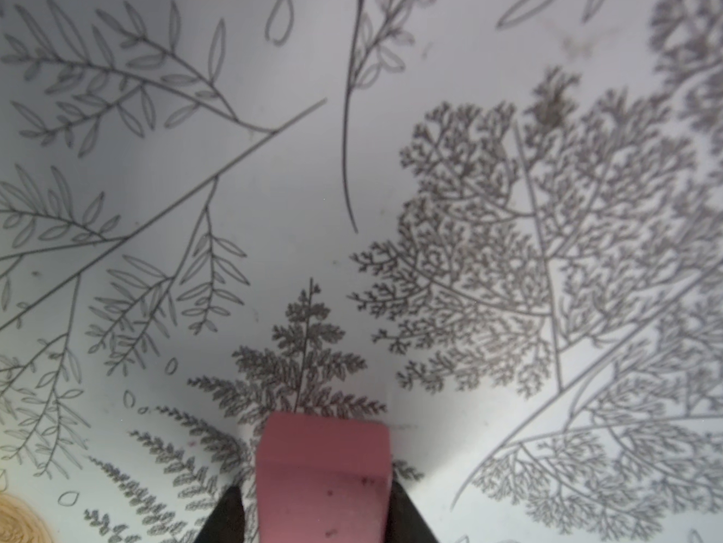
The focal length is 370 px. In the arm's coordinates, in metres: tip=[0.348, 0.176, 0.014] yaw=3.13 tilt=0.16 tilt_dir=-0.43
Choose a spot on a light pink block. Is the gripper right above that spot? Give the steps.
Light pink block: pixel (325, 461)
Where the gripper would land: (312, 504)
Error right in the picture ≈ 0.003 m
Error up in the picture ≈ 0.020 m
Picture right, in the arm's axes = (cos(yaw), sin(yaw)) = (cos(3.13), sin(3.13)) = (-1.000, 0.012)
Picture up, in the arm's axes = (-sin(yaw), cos(yaw)) = (-0.012, -1.000)
Move = error right × picture right + error up × picture up = 0.003 × (-1.000, 0.012) + 0.020 × (-0.012, -1.000) = (-0.003, -0.020) m
Goal = tip + move = (0.348, 0.176) + (-0.003, -0.020) = (0.345, 0.156) m
Length of the move = √((-0.003)² + (-0.020)²) = 0.02022 m
Lined up (within 0.02 m)? 0.02022 ≥ 0.02, so no
